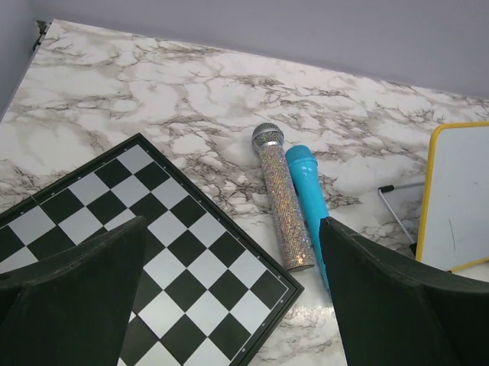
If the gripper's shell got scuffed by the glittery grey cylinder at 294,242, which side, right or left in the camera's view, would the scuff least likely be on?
Left.
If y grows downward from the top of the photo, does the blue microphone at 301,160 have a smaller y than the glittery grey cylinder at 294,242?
Yes.
